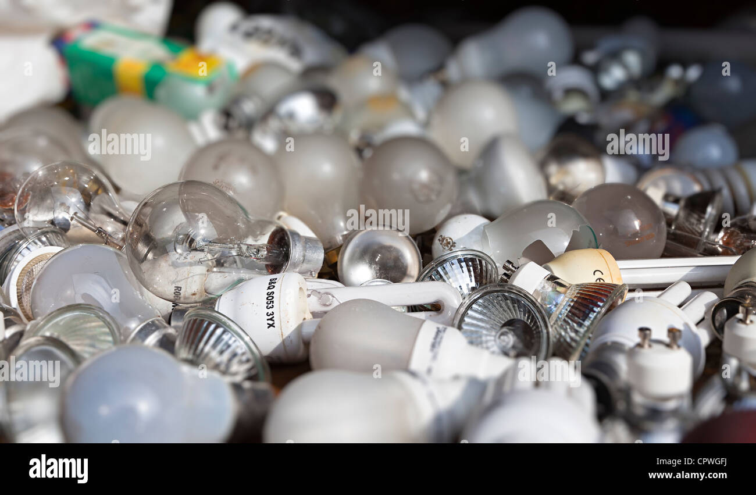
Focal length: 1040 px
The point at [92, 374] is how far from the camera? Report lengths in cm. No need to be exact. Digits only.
47
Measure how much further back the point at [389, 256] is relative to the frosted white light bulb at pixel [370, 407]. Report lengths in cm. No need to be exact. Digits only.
15
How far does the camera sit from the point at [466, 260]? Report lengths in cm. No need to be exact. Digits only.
62
